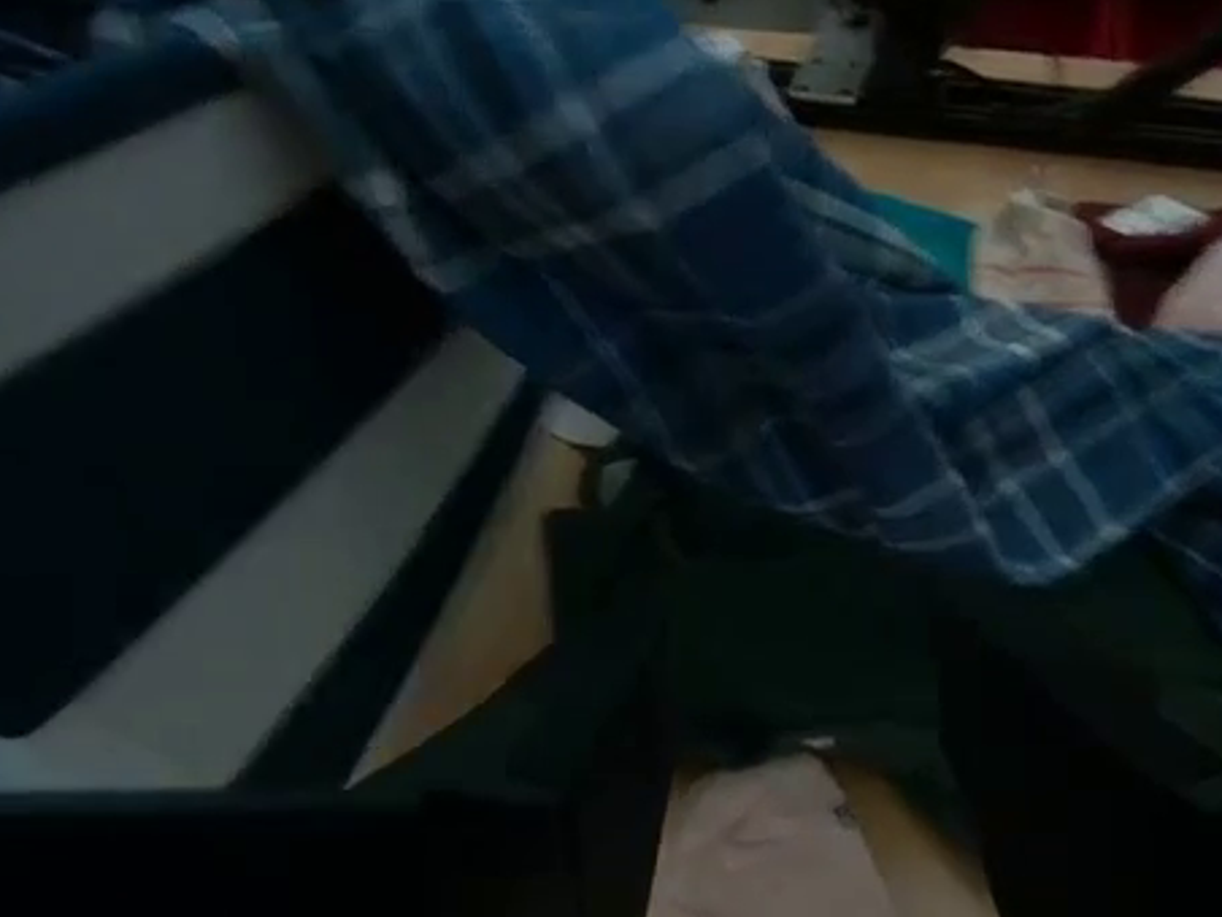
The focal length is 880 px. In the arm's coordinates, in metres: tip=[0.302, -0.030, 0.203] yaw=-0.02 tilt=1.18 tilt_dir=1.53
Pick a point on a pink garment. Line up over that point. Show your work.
Pink garment: at (766, 875)
Spot straight below the gripper: below the image
Gap right in the image ~ 0.007 m
Gap up in the image ~ 0.046 m
Image right, in the arm's axes = (cos(yaw), sin(yaw)) = (cos(-0.02), sin(-0.02)) = (1.000, -0.020)
Image up, in the arm's axes = (-sin(yaw), cos(yaw)) = (0.020, 1.000)
Move = gap right * image right + gap up * image up = 0.007 * (1.000, -0.020) + 0.046 * (0.020, 1.000) = (0.008, 0.046) m
Target = tip + move = (0.302, -0.030) + (0.008, 0.046) = (0.310, 0.016) m
Distance to move = sqrt(0.008**2 + 0.046**2) = 0.047 m
Lined up already (within 0.02 m)? 0.047 >= 0.02, so no
